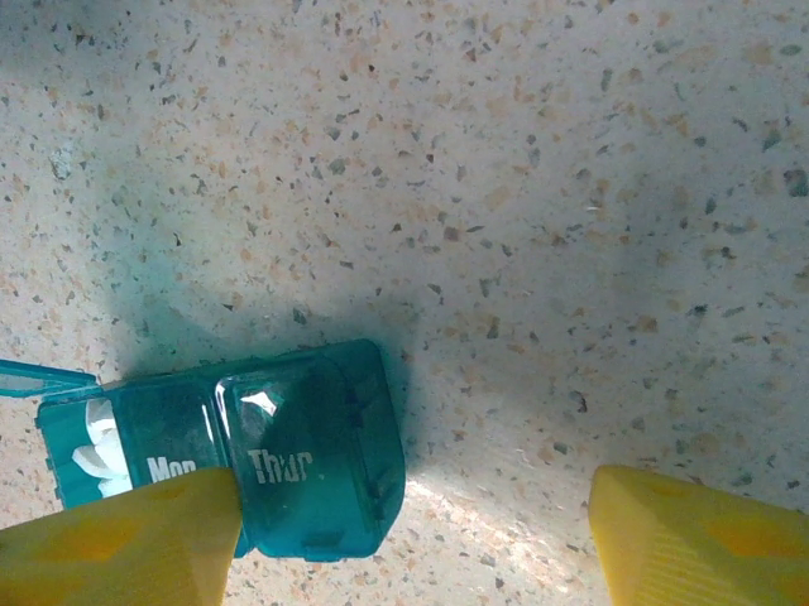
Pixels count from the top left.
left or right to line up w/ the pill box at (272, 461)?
left

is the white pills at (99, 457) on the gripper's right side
no

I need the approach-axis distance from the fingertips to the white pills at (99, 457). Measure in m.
0.019 m

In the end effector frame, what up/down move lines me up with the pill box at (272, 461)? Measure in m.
0.004 m up

